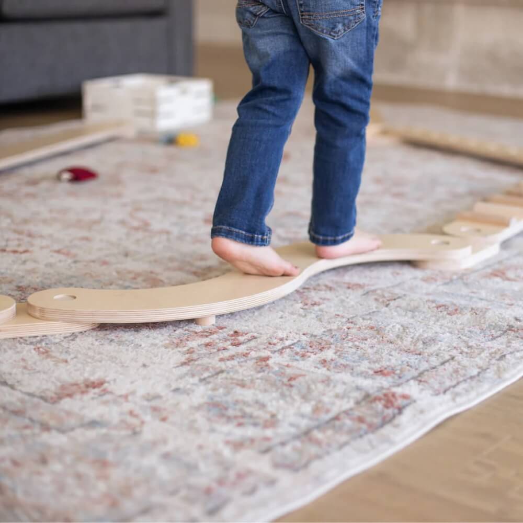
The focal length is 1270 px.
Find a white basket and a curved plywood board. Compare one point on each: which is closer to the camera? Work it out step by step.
White basket: at (149, 101), depth ≈ 366.0 cm
Curved plywood board: at (228, 284), depth ≈ 208.4 cm
Comparison: 208.4 < 366.0
Closer to the camera: curved plywood board
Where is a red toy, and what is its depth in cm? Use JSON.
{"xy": [76, 174], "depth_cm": 289.1}
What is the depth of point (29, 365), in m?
1.847
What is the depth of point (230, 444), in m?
1.664
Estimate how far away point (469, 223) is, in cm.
252.5
